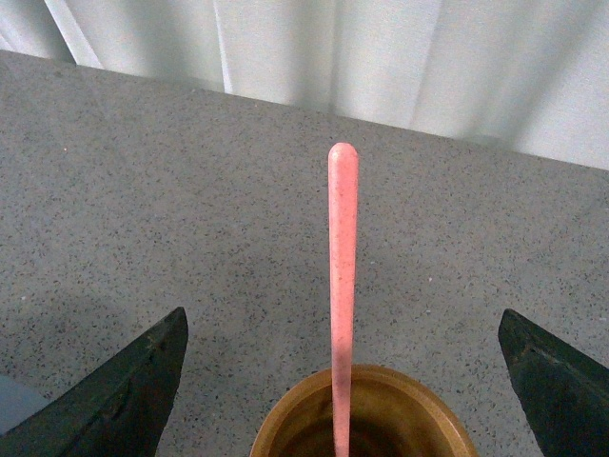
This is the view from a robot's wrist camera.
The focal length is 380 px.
Is point <351, 164> in excess of 9.6 inches from the lens?
(A) Yes
(B) No
(B)
How far from the camera would you say point <192, 89> is?
(A) 32.5 inches
(B) 113.7 inches
(C) 17.4 inches
(D) 60.8 inches
(C)
Point <304, 407> and point <249, 367>: distance?
(A) 5.2 inches
(B) 9.7 inches
(A)
Could you work out the distance between point <269, 242> and point <579, 100>?
(A) 12.1 inches
(B) 24.9 inches
(A)
I want to know how far point <81, 341> is from the camera.
(A) 20.8 inches
(B) 10.8 inches
(B)
Camera distance of point <269, 242>?
(A) 17.9 inches
(B) 12.8 inches
(B)
Nearer to camera: point <579, 100>, or point <249, 367>?
(A) point <579, 100>
(B) point <249, 367>
(B)
